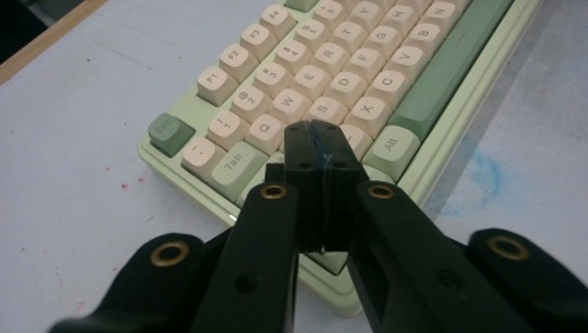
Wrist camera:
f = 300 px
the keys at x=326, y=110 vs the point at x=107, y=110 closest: the keys at x=326, y=110
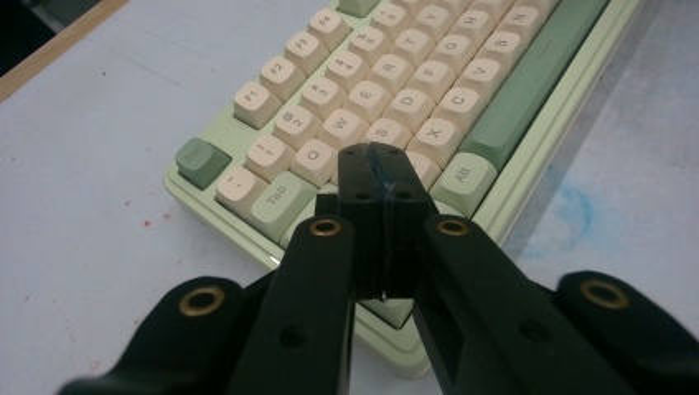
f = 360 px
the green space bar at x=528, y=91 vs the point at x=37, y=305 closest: the green space bar at x=528, y=91
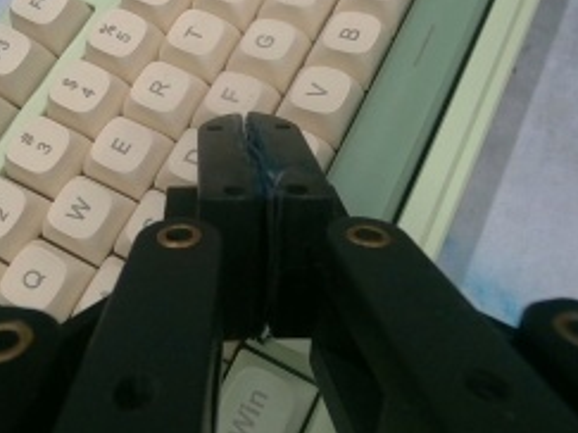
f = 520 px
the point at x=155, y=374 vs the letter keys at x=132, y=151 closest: the point at x=155, y=374
